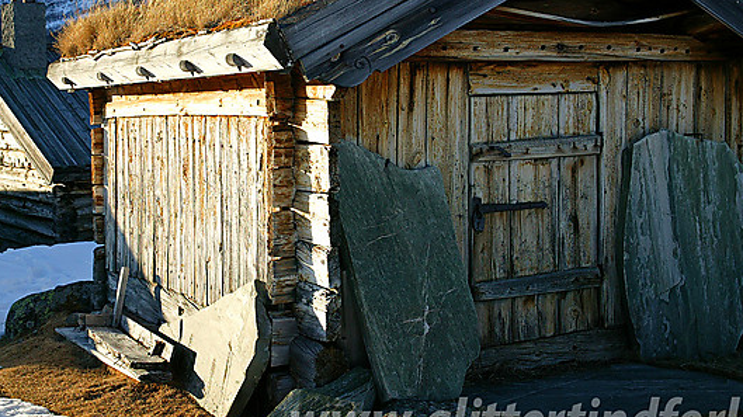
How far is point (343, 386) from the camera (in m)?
5.168
